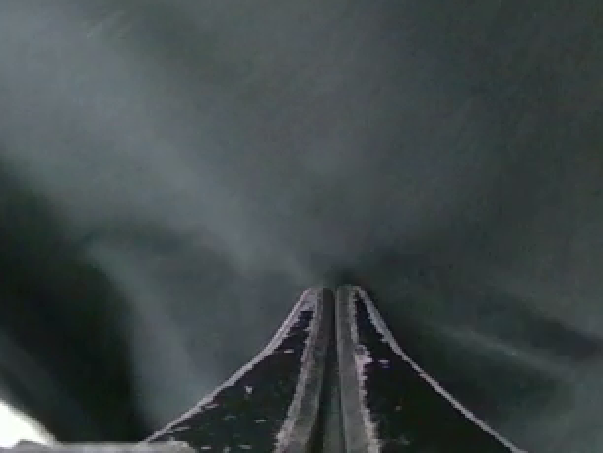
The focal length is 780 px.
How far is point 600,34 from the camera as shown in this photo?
88mm

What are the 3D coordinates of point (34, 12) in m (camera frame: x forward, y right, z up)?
(0.129, -0.044, 0.035)

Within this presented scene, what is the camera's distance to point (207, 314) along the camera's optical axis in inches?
7.27

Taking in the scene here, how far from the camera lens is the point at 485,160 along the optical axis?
0.10 meters

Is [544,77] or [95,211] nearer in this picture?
[544,77]

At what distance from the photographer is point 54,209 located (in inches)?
7.52

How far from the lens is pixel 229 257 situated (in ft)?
0.53

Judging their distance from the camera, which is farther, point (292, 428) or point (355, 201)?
point (355, 201)

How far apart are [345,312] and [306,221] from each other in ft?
0.06

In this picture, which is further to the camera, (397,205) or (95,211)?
(95,211)

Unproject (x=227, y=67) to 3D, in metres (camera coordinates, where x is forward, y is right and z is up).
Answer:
(0.112, -0.011, 0.023)

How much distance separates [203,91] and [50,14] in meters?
0.03

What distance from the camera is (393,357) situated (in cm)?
10.6

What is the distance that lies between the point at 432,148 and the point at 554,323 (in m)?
0.04

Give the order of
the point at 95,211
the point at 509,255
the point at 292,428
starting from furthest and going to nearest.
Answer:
the point at 95,211 → the point at 509,255 → the point at 292,428

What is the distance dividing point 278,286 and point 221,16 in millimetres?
64

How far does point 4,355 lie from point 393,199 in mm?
157

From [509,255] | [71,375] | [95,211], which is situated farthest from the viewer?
[71,375]

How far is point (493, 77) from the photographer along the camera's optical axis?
0.310 ft

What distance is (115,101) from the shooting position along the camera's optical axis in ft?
0.45

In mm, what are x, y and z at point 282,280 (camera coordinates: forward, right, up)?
(152, -3, -10)

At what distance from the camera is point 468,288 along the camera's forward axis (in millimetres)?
123
